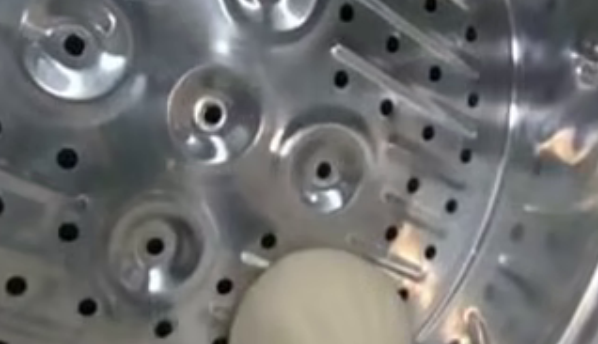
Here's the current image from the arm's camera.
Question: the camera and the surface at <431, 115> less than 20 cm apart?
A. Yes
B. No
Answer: B.

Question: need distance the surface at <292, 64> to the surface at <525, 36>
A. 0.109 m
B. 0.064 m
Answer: A.

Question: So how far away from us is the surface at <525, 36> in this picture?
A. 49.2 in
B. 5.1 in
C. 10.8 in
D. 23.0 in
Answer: C.

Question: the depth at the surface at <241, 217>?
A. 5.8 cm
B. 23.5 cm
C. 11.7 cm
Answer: B.

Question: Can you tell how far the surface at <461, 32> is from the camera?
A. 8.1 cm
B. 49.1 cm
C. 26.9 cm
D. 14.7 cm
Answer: C.

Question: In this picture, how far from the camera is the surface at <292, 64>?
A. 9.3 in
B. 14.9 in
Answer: A.

